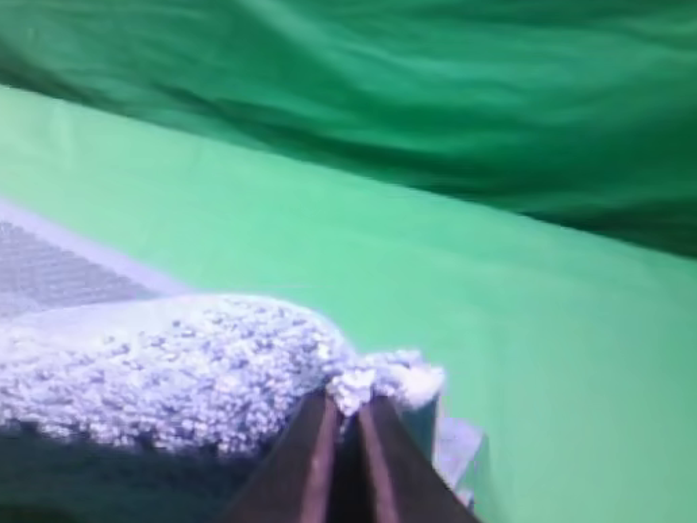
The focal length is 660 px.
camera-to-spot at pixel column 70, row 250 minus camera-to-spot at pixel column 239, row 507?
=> around 40 centimeters
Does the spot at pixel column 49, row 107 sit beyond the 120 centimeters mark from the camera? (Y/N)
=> N
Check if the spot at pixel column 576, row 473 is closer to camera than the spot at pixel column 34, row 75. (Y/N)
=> Y
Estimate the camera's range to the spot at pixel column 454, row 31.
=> around 42 centimeters
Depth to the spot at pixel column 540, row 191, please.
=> around 51 centimeters
